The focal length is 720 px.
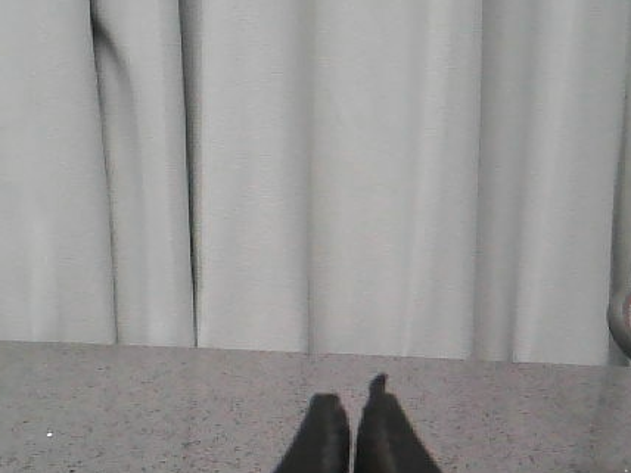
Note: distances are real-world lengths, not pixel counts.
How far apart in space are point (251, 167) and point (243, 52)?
0.322ft

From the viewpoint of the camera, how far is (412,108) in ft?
2.152

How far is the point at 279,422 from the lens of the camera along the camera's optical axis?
0.550m

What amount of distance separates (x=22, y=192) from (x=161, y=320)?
16.4cm

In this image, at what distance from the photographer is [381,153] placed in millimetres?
672

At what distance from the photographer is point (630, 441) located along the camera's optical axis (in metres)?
0.543

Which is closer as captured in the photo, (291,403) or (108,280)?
(291,403)

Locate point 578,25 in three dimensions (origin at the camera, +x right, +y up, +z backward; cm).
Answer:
(23.0, 18.4, -62.7)

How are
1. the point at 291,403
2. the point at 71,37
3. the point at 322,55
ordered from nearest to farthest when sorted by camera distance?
the point at 291,403, the point at 71,37, the point at 322,55

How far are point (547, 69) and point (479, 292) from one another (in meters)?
0.216

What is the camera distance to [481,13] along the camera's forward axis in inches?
24.58

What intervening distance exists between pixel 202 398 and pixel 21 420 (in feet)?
0.424

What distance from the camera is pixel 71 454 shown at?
1.620ft

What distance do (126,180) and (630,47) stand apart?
0.473 metres

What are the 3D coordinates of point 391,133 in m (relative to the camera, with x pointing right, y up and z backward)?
(0.070, 0.095, -0.667)

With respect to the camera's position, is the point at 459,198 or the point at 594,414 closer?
the point at 594,414

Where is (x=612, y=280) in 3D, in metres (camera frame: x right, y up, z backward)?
(0.293, -0.044, -0.704)

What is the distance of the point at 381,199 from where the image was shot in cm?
67.9

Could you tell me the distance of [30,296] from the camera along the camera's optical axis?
676 mm

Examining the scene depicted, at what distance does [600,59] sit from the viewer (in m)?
0.646

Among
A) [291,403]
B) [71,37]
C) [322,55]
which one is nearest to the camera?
[291,403]

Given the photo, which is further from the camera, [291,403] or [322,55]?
[322,55]

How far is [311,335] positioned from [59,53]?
33.6 centimetres
